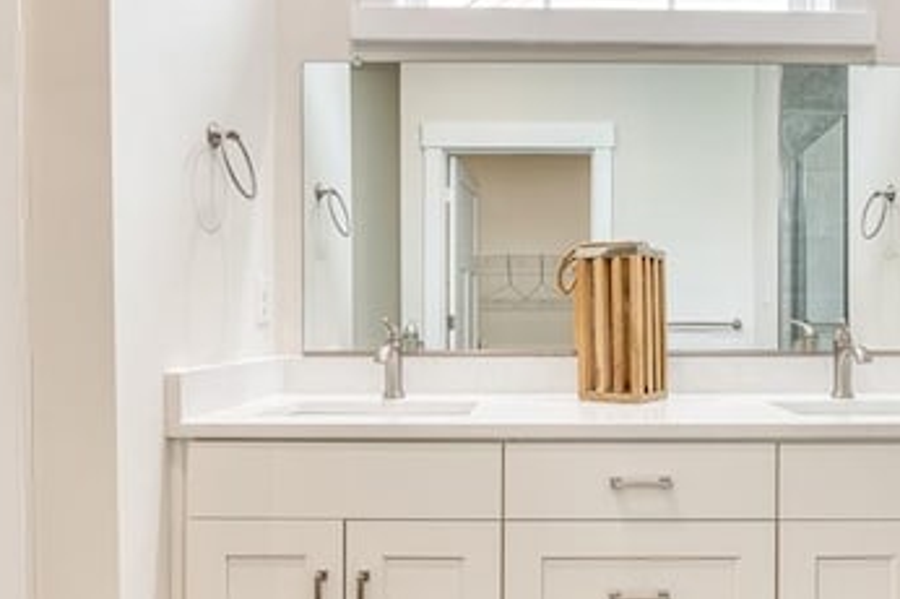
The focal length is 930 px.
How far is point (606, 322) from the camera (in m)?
2.271
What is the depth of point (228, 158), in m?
2.062
